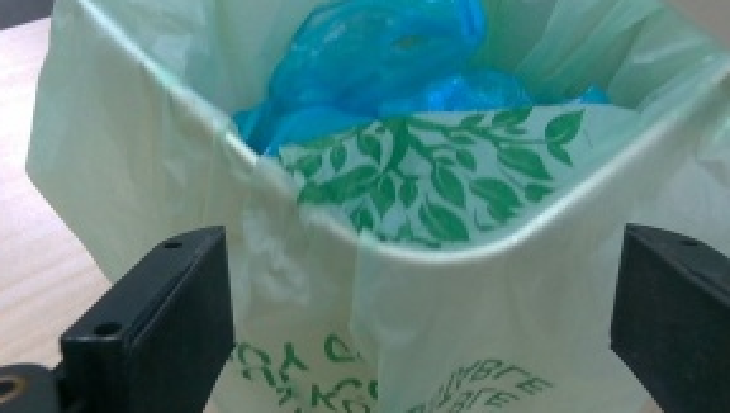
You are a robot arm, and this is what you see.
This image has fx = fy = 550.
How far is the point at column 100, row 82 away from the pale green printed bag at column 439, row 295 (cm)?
10.6 cm
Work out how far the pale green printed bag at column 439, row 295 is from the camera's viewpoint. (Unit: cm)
9.4 cm
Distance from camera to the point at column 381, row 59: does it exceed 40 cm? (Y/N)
N
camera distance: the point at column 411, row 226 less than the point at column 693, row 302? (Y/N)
N
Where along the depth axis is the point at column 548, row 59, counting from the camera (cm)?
21.4 cm
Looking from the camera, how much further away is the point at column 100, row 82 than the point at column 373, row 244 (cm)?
5.1 cm
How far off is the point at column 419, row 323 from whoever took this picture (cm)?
9.6 cm
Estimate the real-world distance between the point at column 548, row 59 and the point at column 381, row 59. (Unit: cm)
6.6 cm
